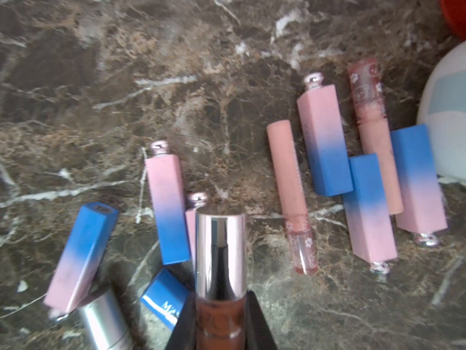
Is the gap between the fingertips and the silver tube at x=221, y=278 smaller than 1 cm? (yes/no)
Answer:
No.
